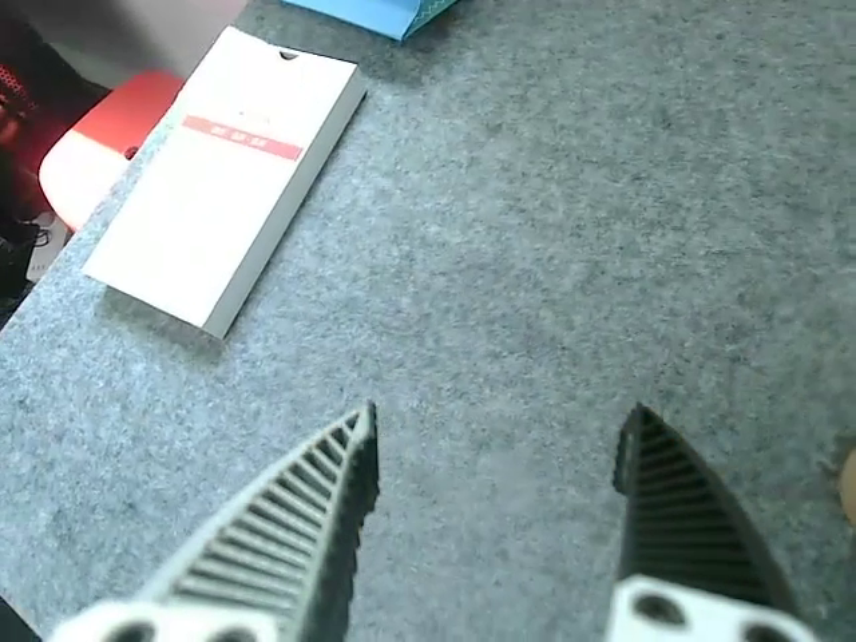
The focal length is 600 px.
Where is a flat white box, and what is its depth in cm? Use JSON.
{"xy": [220, 175], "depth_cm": 36.2}
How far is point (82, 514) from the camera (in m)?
0.324
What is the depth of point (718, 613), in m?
0.073
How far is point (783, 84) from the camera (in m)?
0.320
